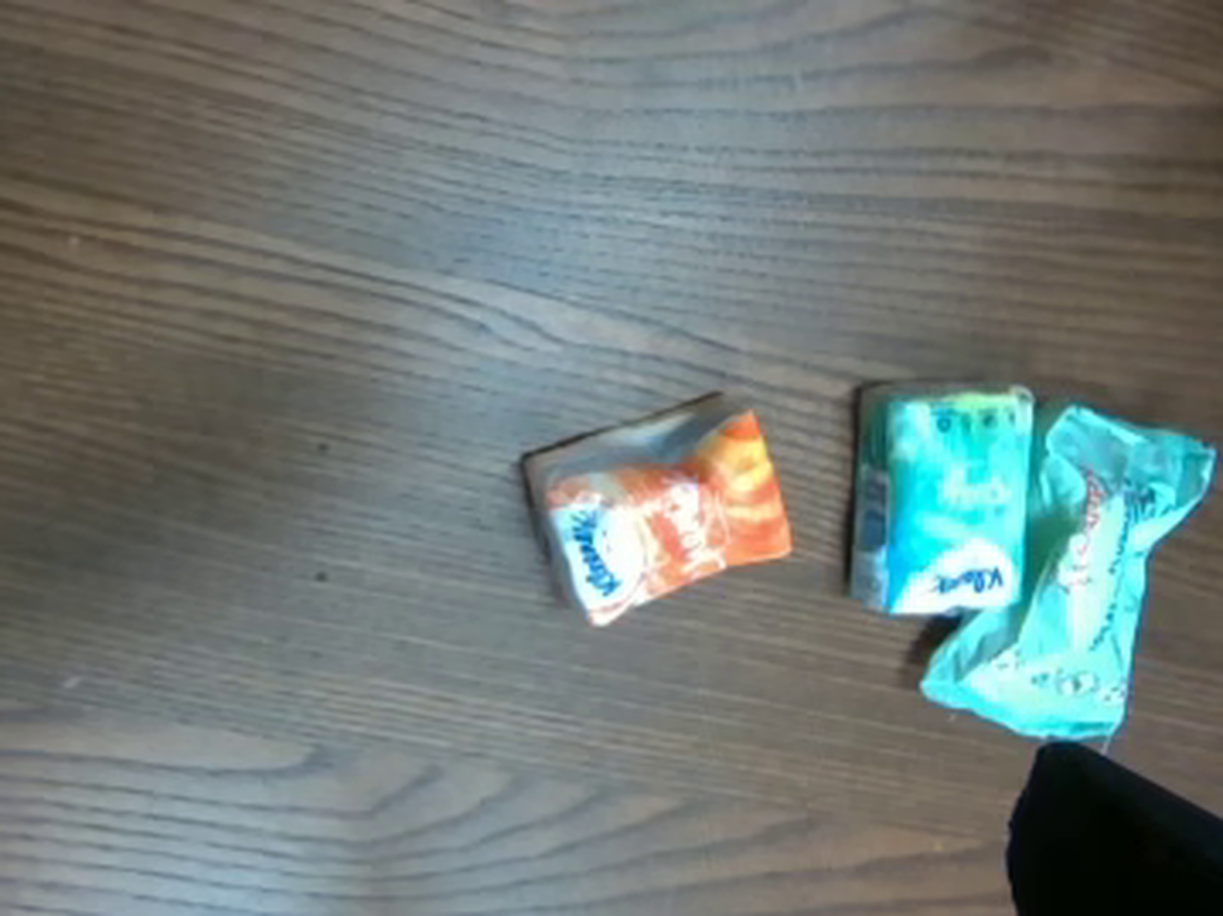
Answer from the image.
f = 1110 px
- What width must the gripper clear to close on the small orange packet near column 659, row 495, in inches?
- 2.9 in
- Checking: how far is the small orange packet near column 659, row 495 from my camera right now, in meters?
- 0.341 m
